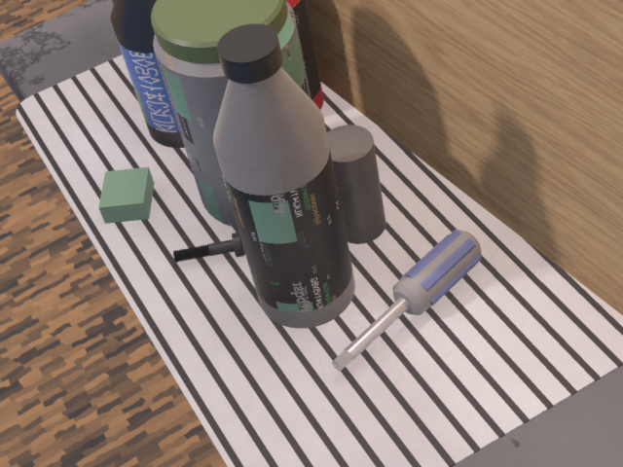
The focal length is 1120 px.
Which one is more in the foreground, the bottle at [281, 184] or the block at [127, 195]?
The bottle.
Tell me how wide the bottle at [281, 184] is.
2.2 in.
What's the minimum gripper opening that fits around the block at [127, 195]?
1.3 in.
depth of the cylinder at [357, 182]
25.8 in.
